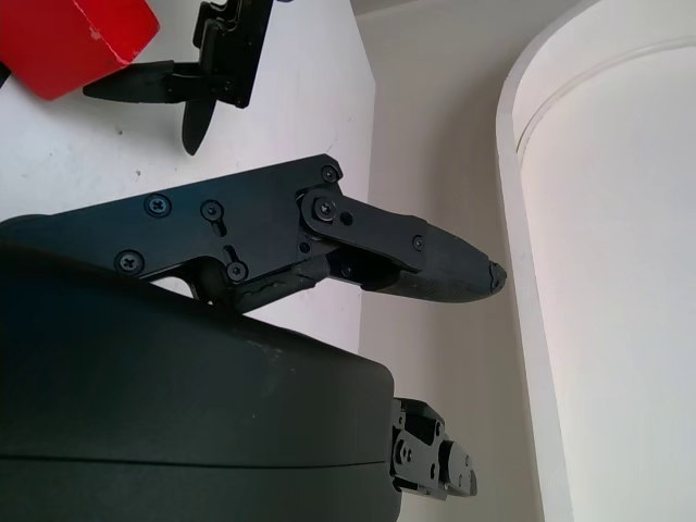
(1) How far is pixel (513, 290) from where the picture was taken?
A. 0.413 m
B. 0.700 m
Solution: B.
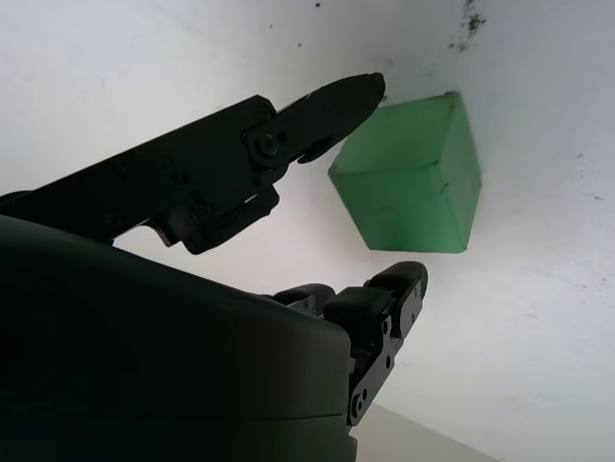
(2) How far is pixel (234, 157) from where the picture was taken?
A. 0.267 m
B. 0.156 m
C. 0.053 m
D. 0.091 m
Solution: D.
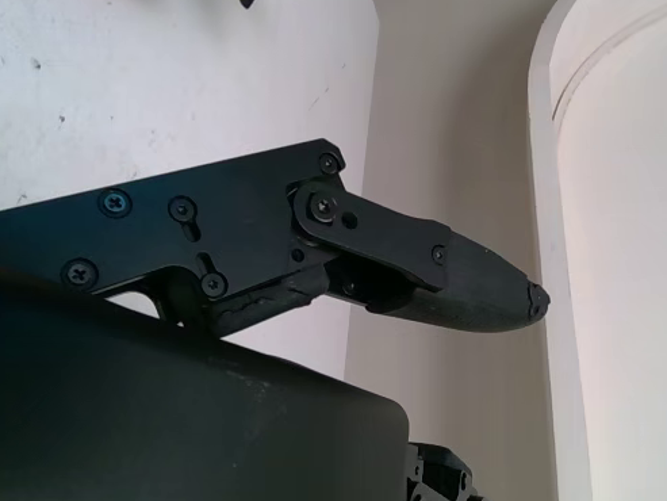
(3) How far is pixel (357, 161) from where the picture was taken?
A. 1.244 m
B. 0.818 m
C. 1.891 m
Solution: B.
